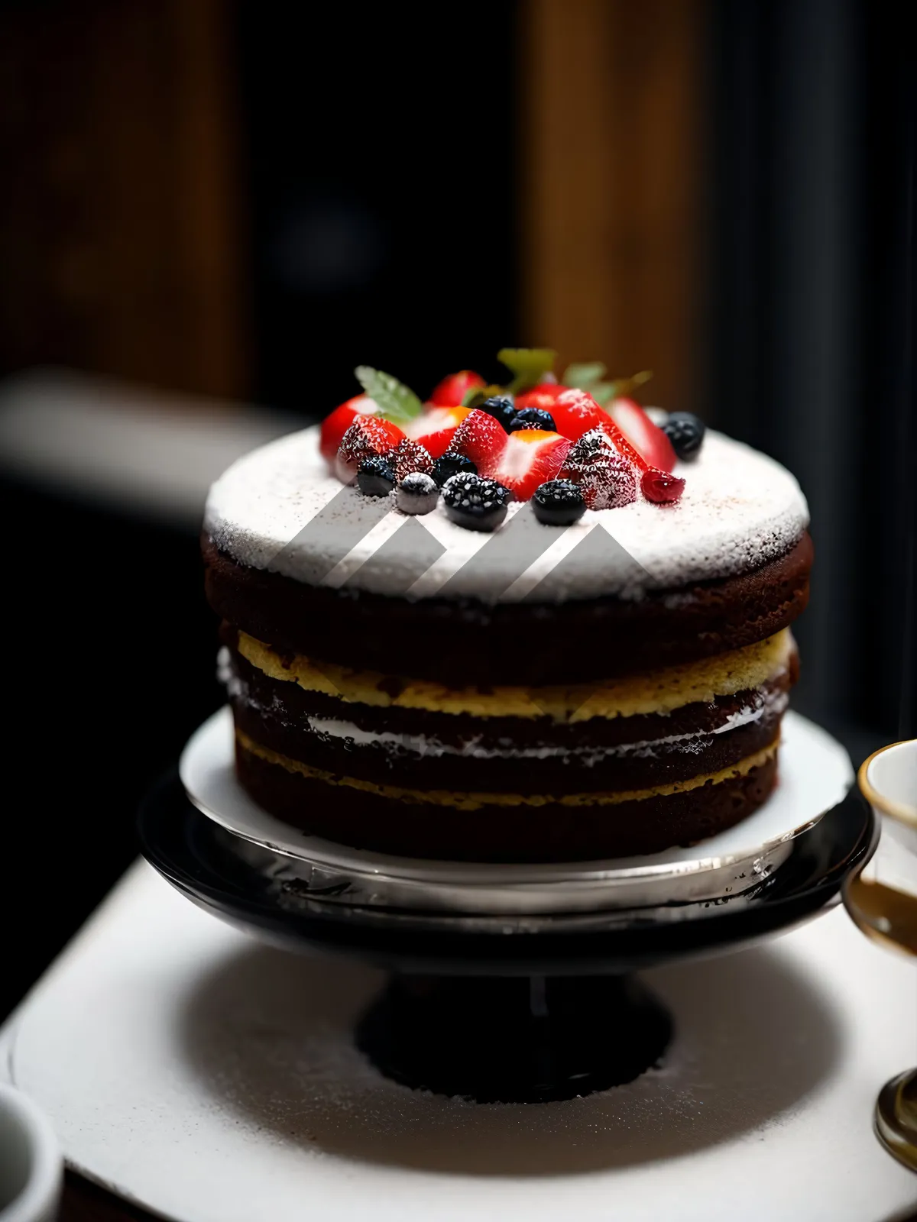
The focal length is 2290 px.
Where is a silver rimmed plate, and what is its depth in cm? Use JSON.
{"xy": [531, 883], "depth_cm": 66.5}
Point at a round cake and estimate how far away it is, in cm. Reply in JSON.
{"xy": [507, 625], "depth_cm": 65.5}
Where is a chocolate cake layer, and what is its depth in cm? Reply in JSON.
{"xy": [511, 626], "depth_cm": 65.5}
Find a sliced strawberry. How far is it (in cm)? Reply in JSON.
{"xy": [648, 472], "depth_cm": 70.6}
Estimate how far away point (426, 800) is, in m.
0.684
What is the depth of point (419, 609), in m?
0.659
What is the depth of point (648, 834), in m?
0.690
